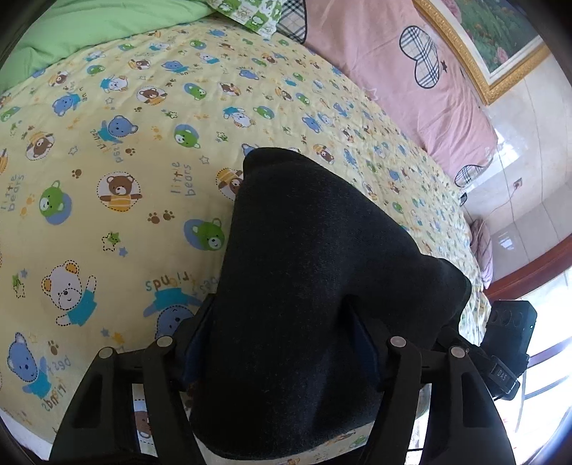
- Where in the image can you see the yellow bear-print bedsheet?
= (x=107, y=161)
